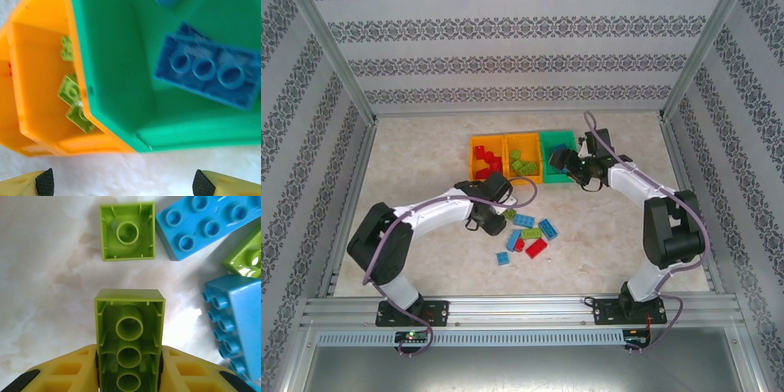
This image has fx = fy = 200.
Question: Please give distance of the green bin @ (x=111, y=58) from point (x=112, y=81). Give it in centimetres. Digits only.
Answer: 1.9

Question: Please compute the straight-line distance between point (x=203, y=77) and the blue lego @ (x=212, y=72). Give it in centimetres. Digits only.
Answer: 0.6

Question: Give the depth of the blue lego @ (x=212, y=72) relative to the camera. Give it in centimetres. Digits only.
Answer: 12.2

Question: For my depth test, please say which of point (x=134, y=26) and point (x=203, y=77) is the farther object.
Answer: point (x=134, y=26)

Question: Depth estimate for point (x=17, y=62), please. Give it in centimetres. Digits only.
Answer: 22.2

